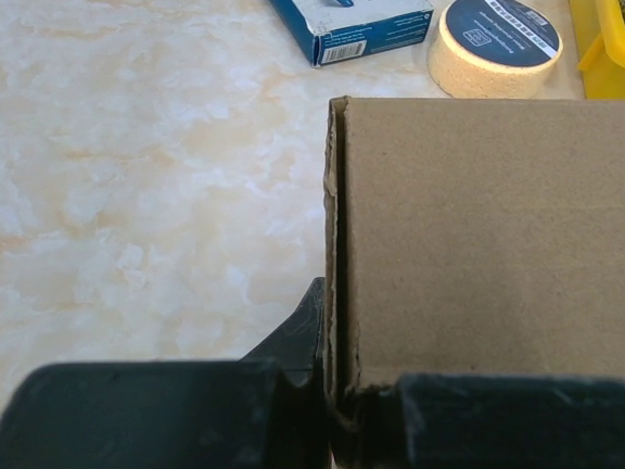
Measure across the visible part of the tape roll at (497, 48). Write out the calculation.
True size: about 10.4 cm
Edge pixels: (432, 44), (562, 47)
Size in the image = sqrt((562 - 432)^2 + (47 - 44)^2) = 130 px
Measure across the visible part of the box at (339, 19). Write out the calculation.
True size: about 12.8 cm
Edge pixels: (282, 19), (430, 19)
Size in the image = 430 - 282 = 148 px
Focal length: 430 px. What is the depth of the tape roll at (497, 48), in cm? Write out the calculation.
Distance = focal length * true size / size in the image = 430 * 10.4 / 130 = 34.4 cm
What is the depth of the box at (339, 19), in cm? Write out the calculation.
Distance = focal length * true size / size in the image = 430 * 12.8 / 148 = 37.2 cm
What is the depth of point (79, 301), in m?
0.238
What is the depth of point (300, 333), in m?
0.094
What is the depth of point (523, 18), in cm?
35.5
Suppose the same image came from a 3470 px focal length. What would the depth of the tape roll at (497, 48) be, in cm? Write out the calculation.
Distance = focal length * true size / size in the image = 3470 * 10.4 / 130 = 277.6 cm
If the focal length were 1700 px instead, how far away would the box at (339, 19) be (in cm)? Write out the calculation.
Distance = focal length * true size / size in the image = 1700 * 12.8 / 148 = 147.0 cm
